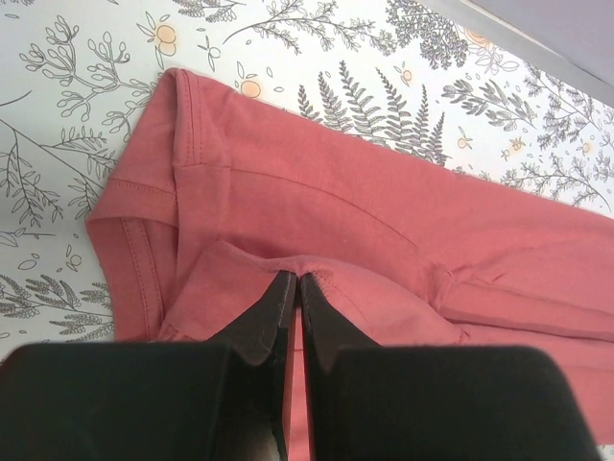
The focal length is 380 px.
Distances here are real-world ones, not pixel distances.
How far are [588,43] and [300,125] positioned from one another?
296 mm

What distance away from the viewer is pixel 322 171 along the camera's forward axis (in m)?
0.26

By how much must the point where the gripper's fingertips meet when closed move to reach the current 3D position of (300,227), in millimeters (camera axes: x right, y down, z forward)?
(2, -23, 109)

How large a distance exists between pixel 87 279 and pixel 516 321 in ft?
1.15

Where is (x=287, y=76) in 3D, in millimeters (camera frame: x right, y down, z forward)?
(-8, -105, 251)

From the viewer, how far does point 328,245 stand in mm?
268

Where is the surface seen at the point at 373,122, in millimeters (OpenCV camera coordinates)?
(55, -82, 278)

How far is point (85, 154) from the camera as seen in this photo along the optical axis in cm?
21.1

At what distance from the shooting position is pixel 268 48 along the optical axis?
0.24 meters

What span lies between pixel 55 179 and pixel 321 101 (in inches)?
6.78

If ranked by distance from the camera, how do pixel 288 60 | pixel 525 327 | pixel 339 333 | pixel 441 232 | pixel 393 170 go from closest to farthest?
pixel 339 333
pixel 288 60
pixel 393 170
pixel 441 232
pixel 525 327

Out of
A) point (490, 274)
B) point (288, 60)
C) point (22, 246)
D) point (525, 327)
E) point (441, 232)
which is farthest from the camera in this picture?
point (525, 327)

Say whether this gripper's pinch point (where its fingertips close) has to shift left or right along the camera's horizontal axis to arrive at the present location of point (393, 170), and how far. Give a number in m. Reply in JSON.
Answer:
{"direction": "right", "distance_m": 0.072}

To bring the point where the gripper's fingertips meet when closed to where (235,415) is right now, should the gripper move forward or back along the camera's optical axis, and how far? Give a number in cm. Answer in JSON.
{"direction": "back", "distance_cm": 11.1}

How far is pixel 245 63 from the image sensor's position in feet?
0.79

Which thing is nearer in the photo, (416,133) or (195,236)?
(195,236)

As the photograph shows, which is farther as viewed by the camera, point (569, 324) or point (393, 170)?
point (569, 324)

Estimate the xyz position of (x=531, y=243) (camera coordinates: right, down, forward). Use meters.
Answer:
(0.213, 0.009, 0.342)

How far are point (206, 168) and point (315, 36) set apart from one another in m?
0.12

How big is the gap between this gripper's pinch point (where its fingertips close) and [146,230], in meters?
0.11

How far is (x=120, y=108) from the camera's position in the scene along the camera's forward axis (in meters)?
0.22

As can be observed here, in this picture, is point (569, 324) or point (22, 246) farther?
point (569, 324)

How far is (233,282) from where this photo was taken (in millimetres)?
210

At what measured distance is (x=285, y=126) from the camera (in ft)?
0.80

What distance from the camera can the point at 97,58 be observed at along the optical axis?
210mm

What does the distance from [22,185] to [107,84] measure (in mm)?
73

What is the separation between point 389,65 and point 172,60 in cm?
15.5
